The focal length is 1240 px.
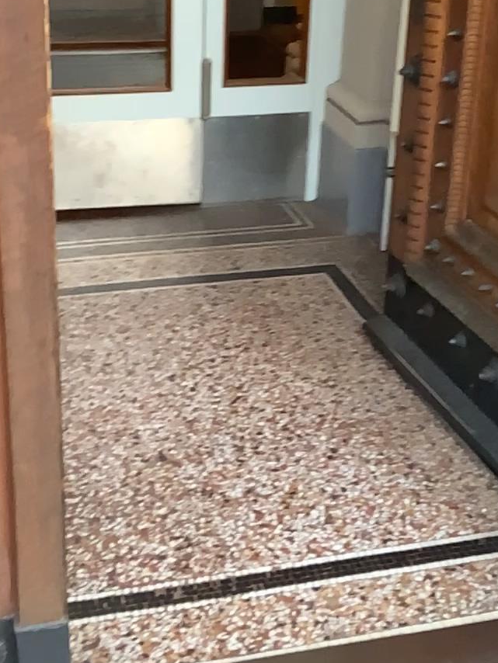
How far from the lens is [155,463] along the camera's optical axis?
2813 mm

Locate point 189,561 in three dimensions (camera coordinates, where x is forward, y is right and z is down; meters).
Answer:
(2.50, -0.12, 0.46)

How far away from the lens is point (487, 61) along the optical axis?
2786mm

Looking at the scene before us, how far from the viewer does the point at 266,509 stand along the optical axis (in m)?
2.67

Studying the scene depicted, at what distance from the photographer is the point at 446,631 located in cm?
233

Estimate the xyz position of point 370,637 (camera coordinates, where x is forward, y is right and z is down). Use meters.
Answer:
(2.31, 0.23, 0.57)

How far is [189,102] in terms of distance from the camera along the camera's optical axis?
3.99 metres

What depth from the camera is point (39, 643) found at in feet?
6.45

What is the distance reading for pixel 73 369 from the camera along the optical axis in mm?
3185

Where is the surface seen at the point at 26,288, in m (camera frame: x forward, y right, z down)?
(1.68, -0.30, -0.06)

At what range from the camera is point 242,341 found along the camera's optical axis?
336 centimetres

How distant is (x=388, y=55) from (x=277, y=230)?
0.66 metres

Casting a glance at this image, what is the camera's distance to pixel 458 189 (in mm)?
2956
